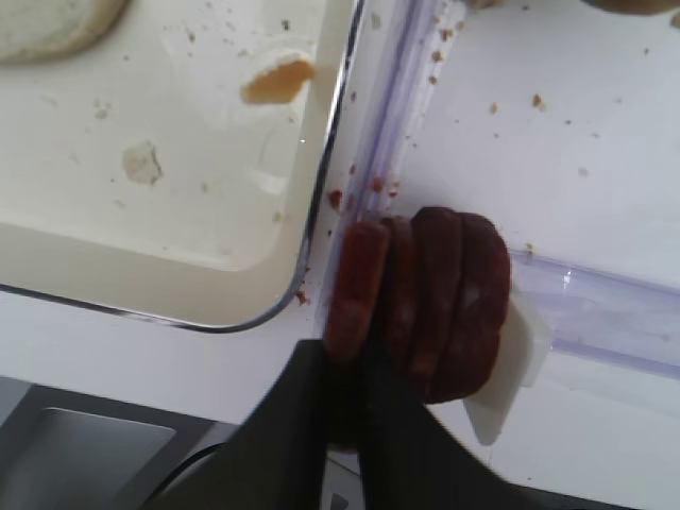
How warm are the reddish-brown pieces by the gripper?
The photo can't show how warm they are.
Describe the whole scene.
A dark gripper is over several reddish-brown, sausage-like pieces on a white surface, with something white beneath them. To the left is a cream tray with a dark rim, holding a few scraps and crumbs. More crumbs are scattered on the white surface, and there are clear plastic-looking strips across it.
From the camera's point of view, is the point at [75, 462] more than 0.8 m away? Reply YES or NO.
NO
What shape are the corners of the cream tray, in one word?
Rounded
